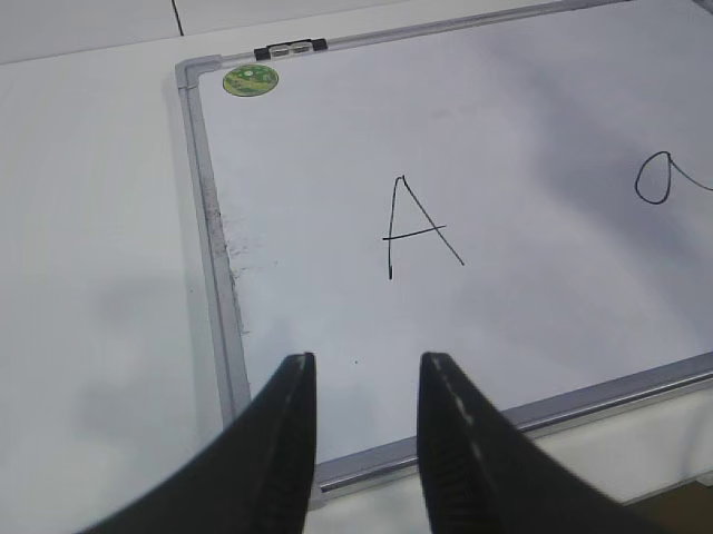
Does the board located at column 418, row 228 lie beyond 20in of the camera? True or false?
False.
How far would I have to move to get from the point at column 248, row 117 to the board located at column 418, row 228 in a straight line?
8.0in.
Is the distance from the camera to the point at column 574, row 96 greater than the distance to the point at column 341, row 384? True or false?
True.
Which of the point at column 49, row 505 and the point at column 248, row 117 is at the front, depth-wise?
The point at column 49, row 505.
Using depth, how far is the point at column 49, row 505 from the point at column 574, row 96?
20.5in.
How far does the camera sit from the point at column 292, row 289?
15.0in.
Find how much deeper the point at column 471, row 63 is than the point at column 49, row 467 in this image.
9.9in.
